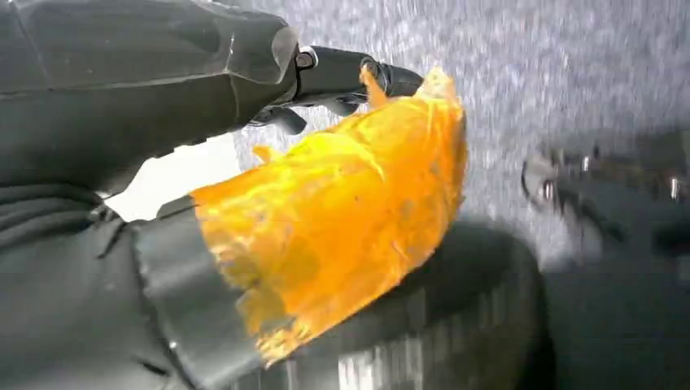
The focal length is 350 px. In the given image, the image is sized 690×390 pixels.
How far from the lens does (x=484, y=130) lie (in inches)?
23.08

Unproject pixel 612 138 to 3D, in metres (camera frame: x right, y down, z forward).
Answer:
(0.351, -0.079, 0.463)

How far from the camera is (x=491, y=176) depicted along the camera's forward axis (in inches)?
23.67

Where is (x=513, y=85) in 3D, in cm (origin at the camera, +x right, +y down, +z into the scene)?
(25.0, -17.2, 53.4)

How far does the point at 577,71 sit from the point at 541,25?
3.24 inches

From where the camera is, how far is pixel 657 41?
0.408m

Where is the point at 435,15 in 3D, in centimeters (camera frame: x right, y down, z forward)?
(14.2, -30.5, 58.2)

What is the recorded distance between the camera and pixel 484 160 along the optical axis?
23.70 inches

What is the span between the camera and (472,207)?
64.6 cm

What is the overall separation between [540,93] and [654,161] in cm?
16.7

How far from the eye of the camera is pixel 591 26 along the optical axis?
0.446 m

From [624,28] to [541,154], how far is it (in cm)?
18.4

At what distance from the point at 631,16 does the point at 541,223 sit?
301 mm

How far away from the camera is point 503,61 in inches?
20.94

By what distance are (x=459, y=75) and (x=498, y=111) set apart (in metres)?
0.090

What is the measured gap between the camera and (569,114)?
491 millimetres

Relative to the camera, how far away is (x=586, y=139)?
0.486 metres
